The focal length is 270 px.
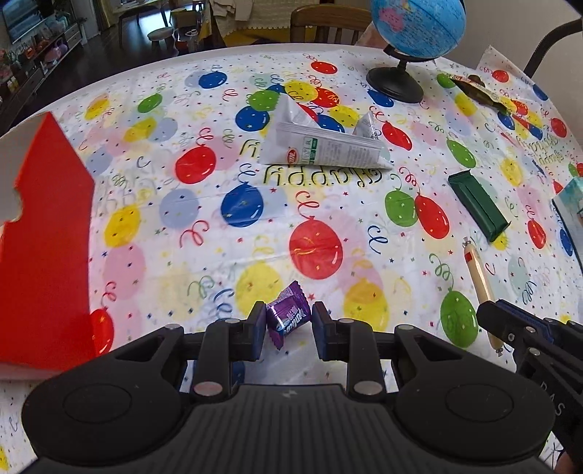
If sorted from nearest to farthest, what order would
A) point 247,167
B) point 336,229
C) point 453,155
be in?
1. point 336,229
2. point 247,167
3. point 453,155

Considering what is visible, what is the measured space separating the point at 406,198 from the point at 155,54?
2733 mm

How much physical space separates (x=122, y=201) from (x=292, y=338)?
0.205 m

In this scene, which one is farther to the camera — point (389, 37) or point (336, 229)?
point (389, 37)

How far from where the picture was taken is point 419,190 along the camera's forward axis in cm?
26.2

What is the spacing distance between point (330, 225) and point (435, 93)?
35.0 cm

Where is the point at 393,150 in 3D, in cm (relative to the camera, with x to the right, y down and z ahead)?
(12.1, -10.7, 28.7)

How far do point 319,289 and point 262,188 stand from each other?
0.106 metres

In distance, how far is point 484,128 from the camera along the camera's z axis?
32.3cm

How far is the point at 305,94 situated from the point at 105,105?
30.6cm

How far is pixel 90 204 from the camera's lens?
22.7 cm

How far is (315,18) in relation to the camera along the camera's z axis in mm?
571

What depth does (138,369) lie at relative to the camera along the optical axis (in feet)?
0.201

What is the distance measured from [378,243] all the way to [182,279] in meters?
0.166

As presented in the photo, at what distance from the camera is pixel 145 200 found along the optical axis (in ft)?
0.774

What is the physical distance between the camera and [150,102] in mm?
312

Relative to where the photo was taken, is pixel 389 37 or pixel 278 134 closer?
pixel 278 134

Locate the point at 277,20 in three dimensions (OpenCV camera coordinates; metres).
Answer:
(-0.077, -1.460, 1.350)

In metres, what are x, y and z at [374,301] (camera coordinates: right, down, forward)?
(0.068, 0.046, 0.206)

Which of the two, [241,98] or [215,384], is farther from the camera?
[241,98]

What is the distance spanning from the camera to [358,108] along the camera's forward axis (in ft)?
1.054

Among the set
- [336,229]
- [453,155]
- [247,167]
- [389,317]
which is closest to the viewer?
[389,317]

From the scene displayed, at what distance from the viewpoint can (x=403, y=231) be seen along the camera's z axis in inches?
9.33
